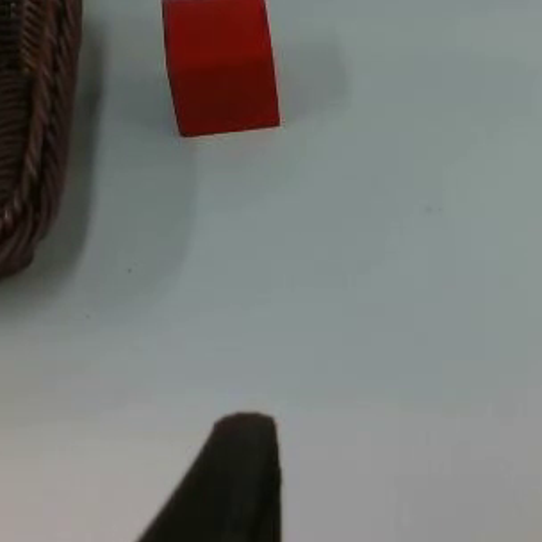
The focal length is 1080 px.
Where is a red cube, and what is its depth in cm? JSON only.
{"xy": [218, 45], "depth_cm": 49.5}
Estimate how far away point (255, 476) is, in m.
0.099
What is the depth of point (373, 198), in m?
0.499
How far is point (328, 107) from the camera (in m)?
0.538
